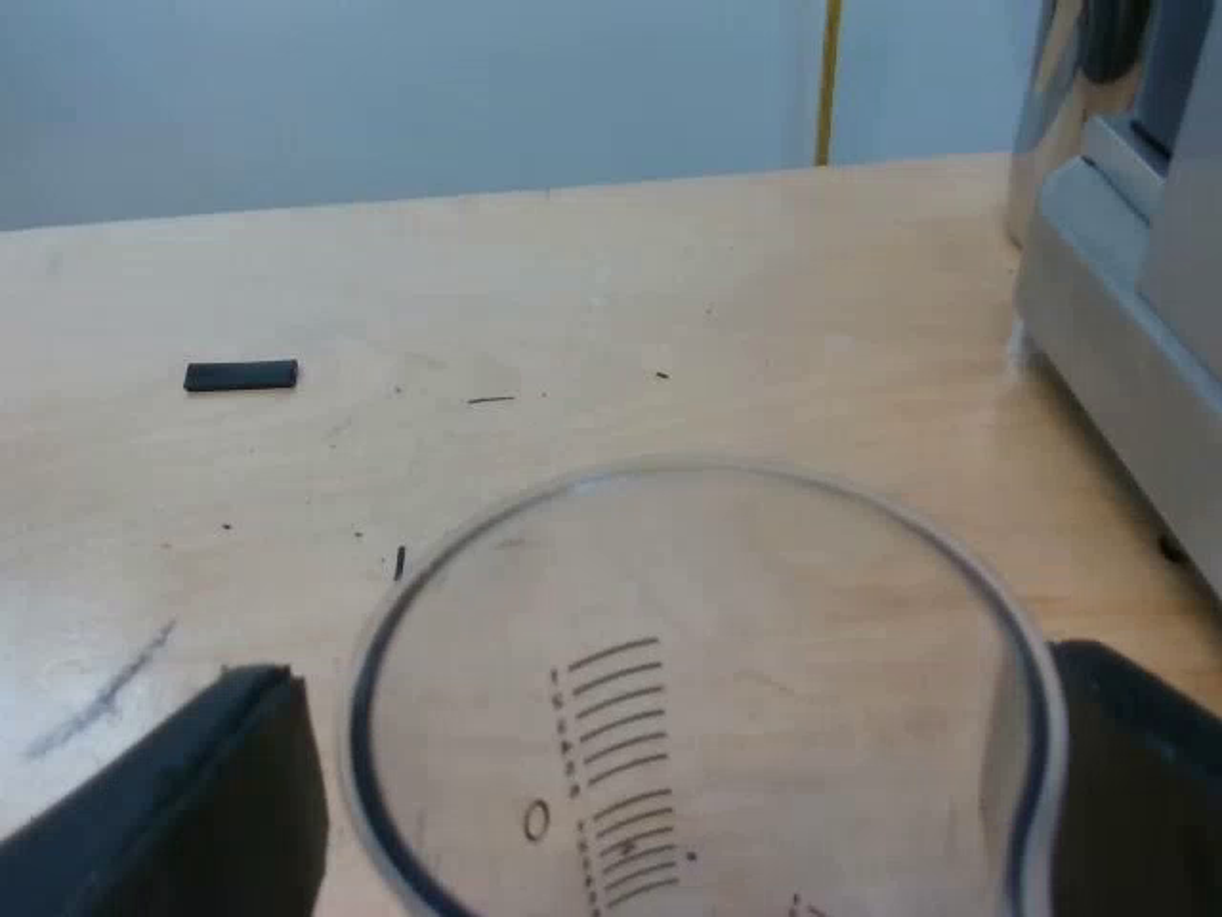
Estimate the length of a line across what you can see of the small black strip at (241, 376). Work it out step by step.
Physical size ≈ 3.3 cm
Edges: (183, 379), (298, 374)
Size in pixels = sqrt((298 - 183)^2 + (379 - 374)^2) = 115 px
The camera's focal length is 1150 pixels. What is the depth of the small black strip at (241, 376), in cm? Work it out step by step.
Distance from the camera = focal length * physical size / size in pixels = 1150 * 3.3 / 115 = 33.0 cm
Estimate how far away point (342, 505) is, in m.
0.29
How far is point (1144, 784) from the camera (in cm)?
9.2
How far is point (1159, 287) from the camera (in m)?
0.24
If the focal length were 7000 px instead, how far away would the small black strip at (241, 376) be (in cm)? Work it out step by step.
Distance from the camera = focal length * physical size / size in pixels = 7000 * 3.3 / 115 = 200.9 cm
